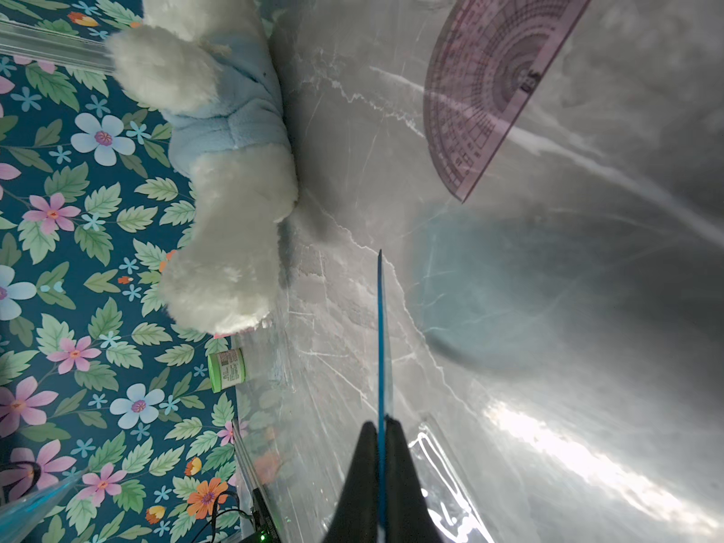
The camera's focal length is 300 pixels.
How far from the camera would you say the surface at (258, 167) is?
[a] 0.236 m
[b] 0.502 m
[a] 0.236 m
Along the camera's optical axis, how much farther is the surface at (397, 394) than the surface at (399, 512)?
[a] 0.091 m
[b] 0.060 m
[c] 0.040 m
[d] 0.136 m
[d] 0.136 m
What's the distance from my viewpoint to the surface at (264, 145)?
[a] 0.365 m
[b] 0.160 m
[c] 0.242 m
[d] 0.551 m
[c] 0.242 m
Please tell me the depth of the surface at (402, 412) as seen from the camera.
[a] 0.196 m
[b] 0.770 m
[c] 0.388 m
[a] 0.196 m
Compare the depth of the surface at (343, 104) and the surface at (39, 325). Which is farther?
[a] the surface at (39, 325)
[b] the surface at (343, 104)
[a] the surface at (39, 325)
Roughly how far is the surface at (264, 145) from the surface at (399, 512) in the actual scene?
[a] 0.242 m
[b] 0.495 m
[a] 0.242 m
